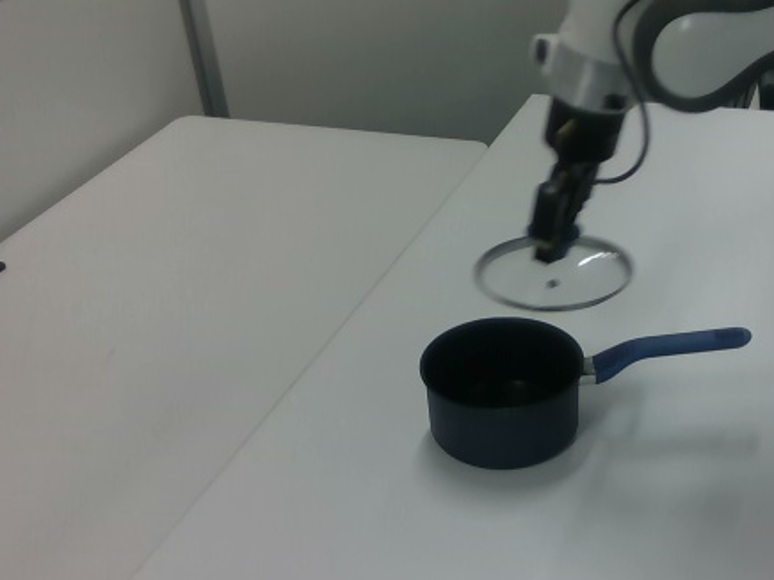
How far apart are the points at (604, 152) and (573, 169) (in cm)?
3.3
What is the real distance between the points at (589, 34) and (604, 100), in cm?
6.1
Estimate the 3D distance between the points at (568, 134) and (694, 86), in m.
0.182
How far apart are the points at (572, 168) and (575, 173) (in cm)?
0.8
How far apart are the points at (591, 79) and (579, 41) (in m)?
0.035
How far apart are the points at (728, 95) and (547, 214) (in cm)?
23.1
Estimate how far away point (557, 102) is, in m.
1.034
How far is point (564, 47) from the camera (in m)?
0.992
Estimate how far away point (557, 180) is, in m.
1.050
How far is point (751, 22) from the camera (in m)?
0.842
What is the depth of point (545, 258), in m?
1.113
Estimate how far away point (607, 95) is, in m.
0.994
